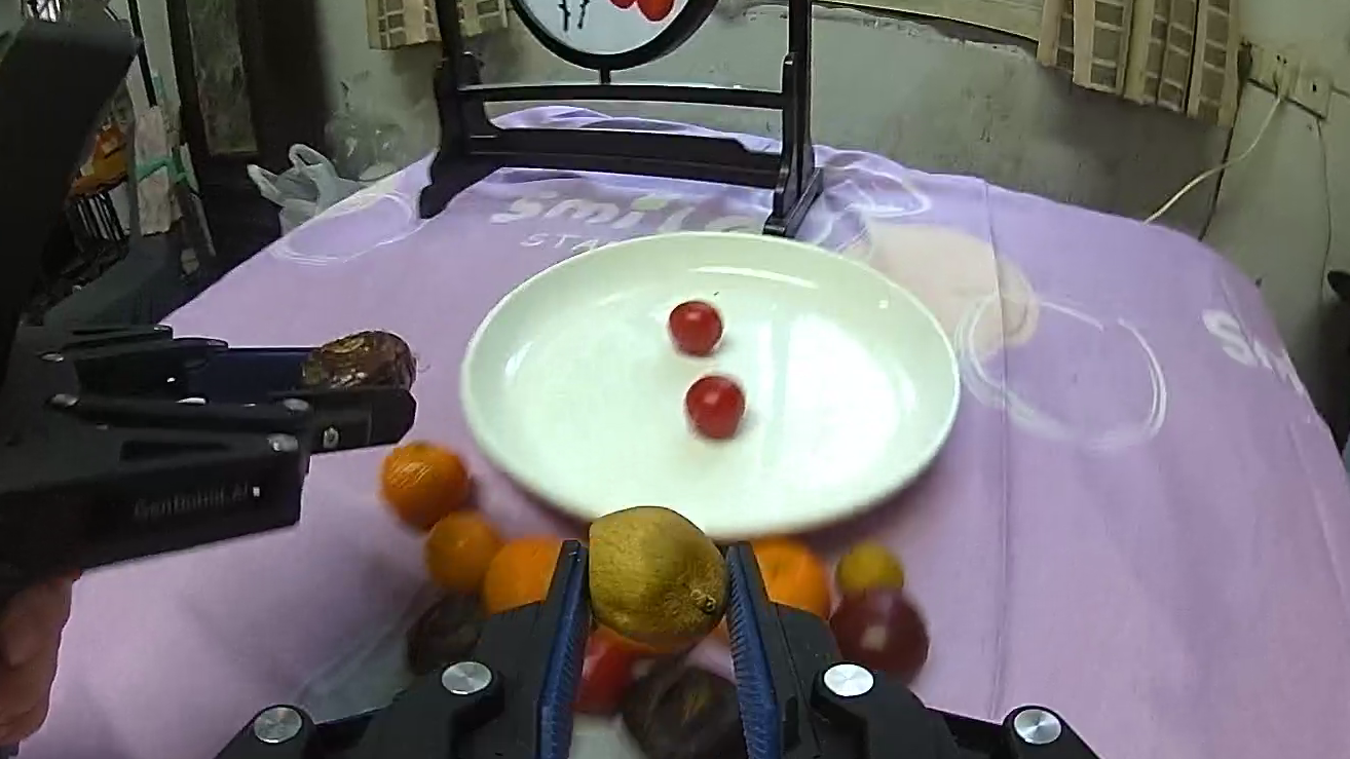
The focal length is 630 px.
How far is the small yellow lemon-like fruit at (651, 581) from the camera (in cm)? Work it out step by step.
Physical size ≈ 2.5 cm
Opposite edges: (588, 581), (727, 581)
Size in pixels = 727 - 588 = 139 px
Depth = focal length * physical size / size in pixels = 630 * 2.5 / 139 = 11.3 cm
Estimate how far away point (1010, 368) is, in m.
0.332
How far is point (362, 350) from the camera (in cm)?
18.3
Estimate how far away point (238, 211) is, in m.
1.500
